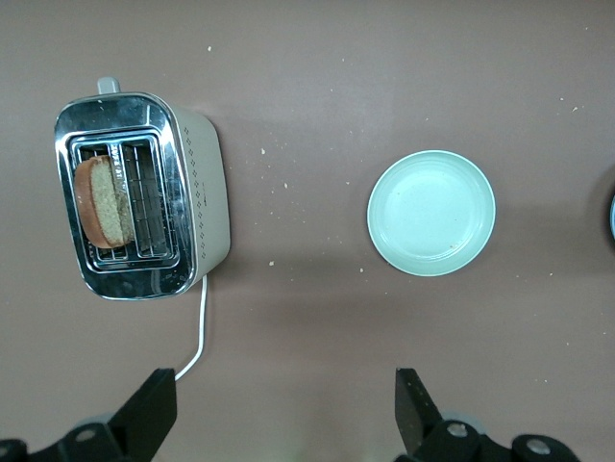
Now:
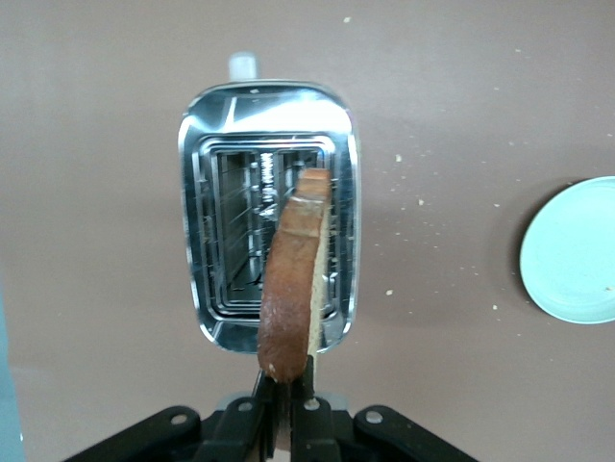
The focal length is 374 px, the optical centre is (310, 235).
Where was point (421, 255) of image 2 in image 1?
[293, 229]
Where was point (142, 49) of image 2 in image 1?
[59, 83]
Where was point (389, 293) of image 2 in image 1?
[271, 264]
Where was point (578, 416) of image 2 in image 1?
[449, 362]
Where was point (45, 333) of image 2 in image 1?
out of view
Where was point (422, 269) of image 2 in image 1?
[296, 241]
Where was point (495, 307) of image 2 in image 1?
[361, 270]
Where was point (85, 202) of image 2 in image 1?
[23, 206]
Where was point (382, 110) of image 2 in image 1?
[246, 114]
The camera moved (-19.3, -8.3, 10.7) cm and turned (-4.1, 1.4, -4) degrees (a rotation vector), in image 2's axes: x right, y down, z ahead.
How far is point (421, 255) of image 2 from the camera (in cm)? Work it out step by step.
Match in image 1: (293, 229)
Lens distortion: small
With the camera's turn undone = (293, 229) rotated by (4.1, -1.4, 4) degrees = (285, 201)
Parallax in x = 285 − 421 = -136 px
Pixels from centre = 285 − 310 = -25 px
Depth = (focal length × move right − pixels from centre × move ahead) ÷ parallax = (374 × (-19.3) − (-25) × 10.7) ÷ (-136) = (-7218.2 − (-267.5)) ÷ (-136) = -6950.7 ÷ (-136) = 51.1 cm
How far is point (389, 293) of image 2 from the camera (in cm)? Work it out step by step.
Match in image 1: (271, 264)
Lens distortion: small
With the camera's turn undone = (271, 264) rotated by (4.1, -1.4, 4) degrees = (261, 234)
Parallax in x = 261 − 389 = -128 px
Pixels from centre = 261 − 310 = -49 px
Depth = (focal length × move right − pixels from centre × move ahead) ÷ parallax = (374 × (-19.3) − (-49) × 10.7) ÷ (-128) = (-7218.2 − (-524.3)) ÷ (-128) = -6693.9 ÷ (-128) = 52.3 cm
